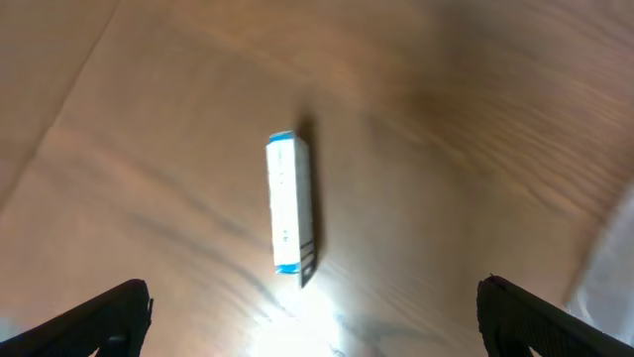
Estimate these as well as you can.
Camera distance of the box at column 288, row 202?
approx. 31 centimeters
How much lateral travel brings the tool tip in line with the box at column 288, row 202?
left: 3 centimeters
